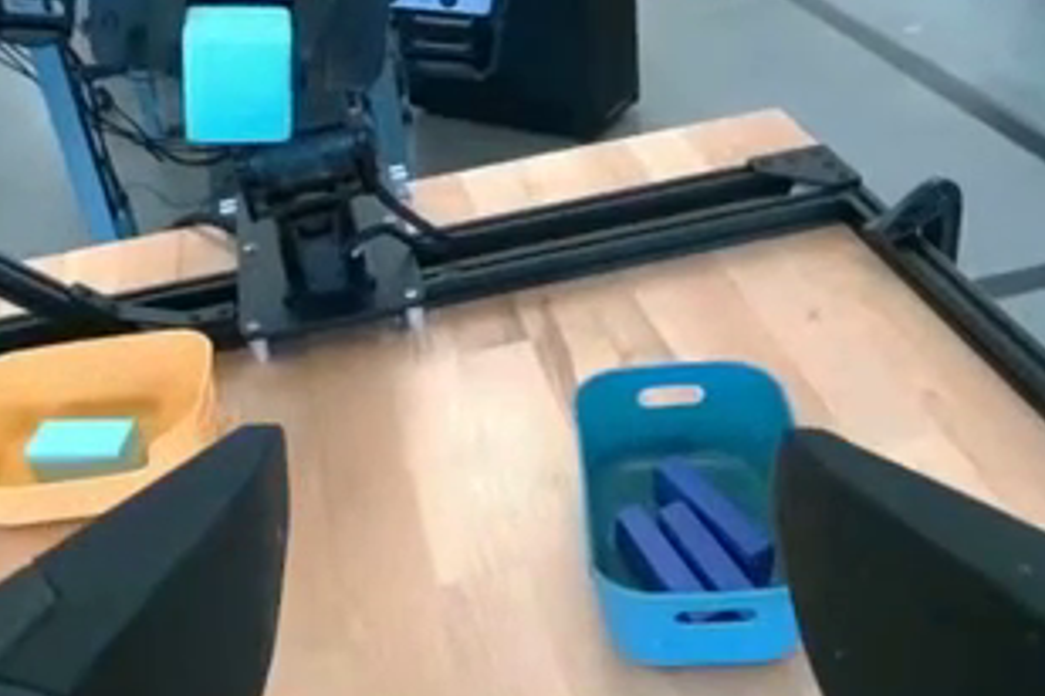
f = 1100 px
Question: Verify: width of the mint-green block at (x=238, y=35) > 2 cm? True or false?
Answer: True

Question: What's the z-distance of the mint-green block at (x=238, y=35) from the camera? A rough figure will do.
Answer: 31 cm

